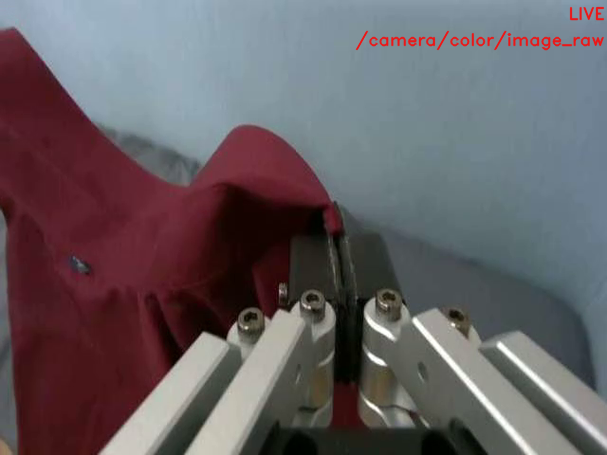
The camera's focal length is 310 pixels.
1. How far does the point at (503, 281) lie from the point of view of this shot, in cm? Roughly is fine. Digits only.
54
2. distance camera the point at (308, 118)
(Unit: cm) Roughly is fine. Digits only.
61
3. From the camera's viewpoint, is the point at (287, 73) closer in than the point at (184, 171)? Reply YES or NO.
YES
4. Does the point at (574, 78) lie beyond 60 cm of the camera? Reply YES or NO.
NO
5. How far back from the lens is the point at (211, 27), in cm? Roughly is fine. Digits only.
62
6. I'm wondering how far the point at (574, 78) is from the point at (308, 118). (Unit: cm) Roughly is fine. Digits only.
40
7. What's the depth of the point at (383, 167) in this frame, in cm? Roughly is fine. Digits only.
57
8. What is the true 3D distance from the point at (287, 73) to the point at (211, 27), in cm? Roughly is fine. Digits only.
18
